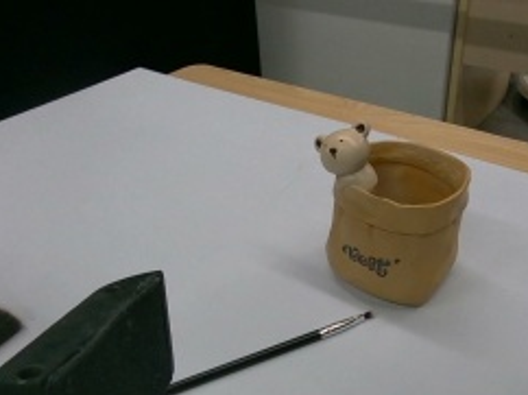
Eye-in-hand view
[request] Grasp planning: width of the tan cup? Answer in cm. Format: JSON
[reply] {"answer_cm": 7.1}
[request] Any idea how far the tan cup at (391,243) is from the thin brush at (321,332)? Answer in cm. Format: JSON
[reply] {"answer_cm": 6.7}
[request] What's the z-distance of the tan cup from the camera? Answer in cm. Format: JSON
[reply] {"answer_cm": 26.5}
